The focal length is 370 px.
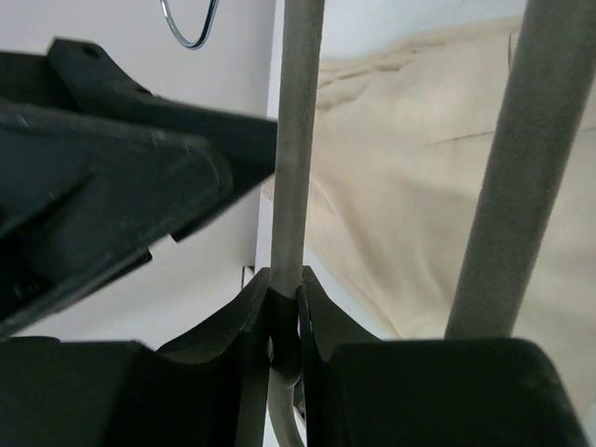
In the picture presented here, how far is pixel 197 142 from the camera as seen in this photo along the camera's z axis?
9.0cm

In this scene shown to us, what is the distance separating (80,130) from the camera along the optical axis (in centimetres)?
9.2

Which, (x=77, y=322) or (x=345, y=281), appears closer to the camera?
(x=345, y=281)

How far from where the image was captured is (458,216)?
276mm

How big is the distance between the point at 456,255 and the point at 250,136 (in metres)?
0.206

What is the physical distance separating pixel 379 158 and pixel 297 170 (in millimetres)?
265

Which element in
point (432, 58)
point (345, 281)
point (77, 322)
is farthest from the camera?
point (77, 322)

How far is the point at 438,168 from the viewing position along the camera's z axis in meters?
0.287

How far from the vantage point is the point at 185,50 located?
72.2 centimetres

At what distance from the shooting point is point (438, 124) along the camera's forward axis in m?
0.277

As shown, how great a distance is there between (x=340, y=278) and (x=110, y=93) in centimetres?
31.4

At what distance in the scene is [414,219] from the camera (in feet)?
1.039

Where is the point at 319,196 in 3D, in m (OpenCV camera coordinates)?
(0.024, -0.036, 0.440)

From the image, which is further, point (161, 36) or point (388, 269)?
point (161, 36)

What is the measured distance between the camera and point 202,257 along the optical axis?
851 mm

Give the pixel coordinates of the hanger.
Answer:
[296,140]

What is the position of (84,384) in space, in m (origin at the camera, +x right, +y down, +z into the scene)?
(-0.019, 0.014, 0.032)

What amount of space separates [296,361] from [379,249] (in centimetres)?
23.7
